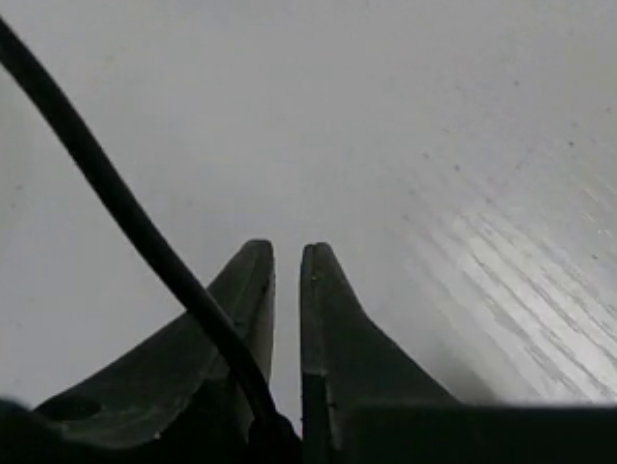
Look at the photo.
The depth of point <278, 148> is 8.5 in.
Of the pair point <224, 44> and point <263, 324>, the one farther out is point <224, 44>.
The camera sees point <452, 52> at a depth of 7.8 in.
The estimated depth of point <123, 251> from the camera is 9.1 in.
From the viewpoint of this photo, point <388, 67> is 8.1 in away.
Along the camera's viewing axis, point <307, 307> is 4.4 in out.
